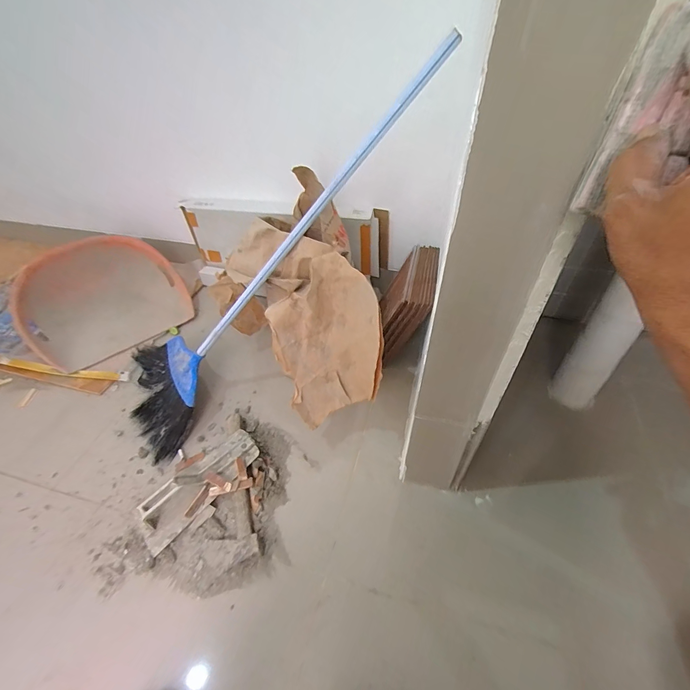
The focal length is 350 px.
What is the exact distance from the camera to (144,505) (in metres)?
0.633

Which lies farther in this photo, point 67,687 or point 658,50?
point 67,687

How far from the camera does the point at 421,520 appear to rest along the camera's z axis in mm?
665

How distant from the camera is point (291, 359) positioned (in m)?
0.689

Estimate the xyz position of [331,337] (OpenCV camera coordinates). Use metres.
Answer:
(-0.027, -0.015, 0.695)

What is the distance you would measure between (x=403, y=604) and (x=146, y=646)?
409mm

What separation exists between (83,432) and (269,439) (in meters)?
0.461

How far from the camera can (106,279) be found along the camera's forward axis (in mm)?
1164

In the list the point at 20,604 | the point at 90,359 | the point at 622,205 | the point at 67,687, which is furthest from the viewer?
the point at 90,359

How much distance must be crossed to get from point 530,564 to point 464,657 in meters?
0.180

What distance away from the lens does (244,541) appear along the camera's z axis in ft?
2.055

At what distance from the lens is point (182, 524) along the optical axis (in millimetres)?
655

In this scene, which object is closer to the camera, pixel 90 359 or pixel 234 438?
pixel 234 438

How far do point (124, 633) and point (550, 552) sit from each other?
722 mm

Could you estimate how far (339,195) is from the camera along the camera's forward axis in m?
0.887

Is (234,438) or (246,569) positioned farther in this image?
(234,438)

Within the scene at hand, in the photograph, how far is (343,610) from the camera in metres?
0.571

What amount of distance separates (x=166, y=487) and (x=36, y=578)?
0.267 metres

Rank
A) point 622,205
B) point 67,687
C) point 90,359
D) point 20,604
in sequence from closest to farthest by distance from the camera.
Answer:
point 622,205 → point 67,687 → point 20,604 → point 90,359

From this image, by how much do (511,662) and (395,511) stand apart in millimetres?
264

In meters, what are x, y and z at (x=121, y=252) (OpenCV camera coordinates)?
(-0.778, -0.324, 1.210)

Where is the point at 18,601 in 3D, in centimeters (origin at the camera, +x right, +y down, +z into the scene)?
(-55.9, 43.9, 59.5)

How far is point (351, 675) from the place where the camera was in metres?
0.522
